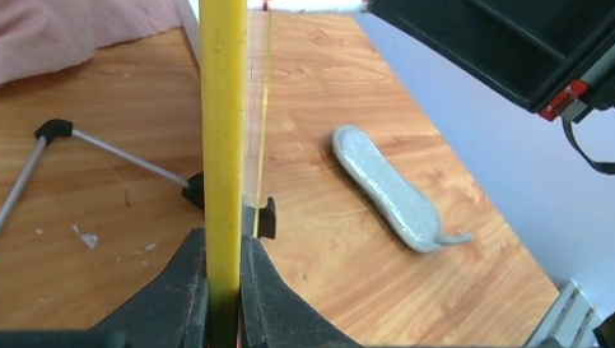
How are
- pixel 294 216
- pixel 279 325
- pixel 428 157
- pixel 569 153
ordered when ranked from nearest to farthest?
1. pixel 279 325
2. pixel 294 216
3. pixel 428 157
4. pixel 569 153

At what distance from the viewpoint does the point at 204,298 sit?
0.306 ft

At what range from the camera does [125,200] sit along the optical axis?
0.34 meters

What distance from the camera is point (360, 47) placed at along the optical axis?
81.6 cm

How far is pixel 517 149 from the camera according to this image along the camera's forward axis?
2.783ft

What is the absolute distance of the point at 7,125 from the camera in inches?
11.94

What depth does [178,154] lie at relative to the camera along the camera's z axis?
397 millimetres

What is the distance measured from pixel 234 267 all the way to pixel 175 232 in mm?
261

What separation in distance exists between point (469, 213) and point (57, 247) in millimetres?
550

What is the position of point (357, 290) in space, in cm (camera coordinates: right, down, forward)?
(3.8, 9.4, 45.4)

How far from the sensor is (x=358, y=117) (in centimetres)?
66.2

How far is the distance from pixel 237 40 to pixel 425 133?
0.73 metres

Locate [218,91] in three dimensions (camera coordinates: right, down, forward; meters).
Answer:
(-0.013, -0.012, 0.076)

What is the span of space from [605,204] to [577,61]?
2.106 ft

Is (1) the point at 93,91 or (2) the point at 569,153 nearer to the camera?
(1) the point at 93,91

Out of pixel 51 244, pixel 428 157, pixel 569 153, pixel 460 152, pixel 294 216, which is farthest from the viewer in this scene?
pixel 460 152

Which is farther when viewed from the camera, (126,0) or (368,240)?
(368,240)

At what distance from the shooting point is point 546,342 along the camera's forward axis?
64.8 cm

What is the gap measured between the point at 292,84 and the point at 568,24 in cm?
38.4

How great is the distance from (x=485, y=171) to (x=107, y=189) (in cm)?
66.7

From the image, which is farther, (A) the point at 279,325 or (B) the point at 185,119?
(B) the point at 185,119

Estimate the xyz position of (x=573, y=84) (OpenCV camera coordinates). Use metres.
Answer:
(0.106, -0.036, 0.239)

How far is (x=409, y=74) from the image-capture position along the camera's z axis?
3.005ft
